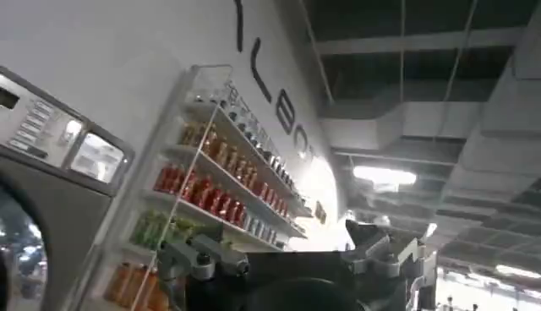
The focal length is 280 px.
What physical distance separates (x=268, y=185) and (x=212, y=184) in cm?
98.4

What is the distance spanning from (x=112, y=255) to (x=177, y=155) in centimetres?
65.9

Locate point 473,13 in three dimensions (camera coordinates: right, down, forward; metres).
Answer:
(2.329, -1.710, 3.221)

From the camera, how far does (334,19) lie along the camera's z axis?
13.030 ft

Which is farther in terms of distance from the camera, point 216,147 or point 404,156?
point 404,156

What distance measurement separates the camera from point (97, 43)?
1.419 metres

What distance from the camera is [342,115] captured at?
4.790 m

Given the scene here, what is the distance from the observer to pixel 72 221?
565 millimetres

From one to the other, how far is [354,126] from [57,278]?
4.743 meters

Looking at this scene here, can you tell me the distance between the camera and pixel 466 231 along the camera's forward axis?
675.2cm

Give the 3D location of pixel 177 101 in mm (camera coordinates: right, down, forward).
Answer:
(-644, -399, 1881)

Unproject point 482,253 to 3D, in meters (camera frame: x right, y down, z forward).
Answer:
(4.838, 2.149, 6.420)

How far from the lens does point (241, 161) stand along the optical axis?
2.261m

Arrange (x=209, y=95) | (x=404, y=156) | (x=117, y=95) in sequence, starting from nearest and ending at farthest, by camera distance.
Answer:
(x=117, y=95)
(x=209, y=95)
(x=404, y=156)

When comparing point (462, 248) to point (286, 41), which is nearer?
point (286, 41)

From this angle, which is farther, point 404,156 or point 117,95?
point 404,156

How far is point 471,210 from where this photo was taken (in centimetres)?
613.7

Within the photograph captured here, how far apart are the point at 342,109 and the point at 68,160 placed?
4676mm

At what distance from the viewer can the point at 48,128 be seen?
1.661 ft

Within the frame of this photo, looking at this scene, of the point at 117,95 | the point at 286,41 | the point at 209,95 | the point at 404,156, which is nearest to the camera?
the point at 117,95

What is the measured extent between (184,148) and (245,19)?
1.544 m

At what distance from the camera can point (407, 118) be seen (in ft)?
15.744

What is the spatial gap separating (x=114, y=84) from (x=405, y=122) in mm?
4663
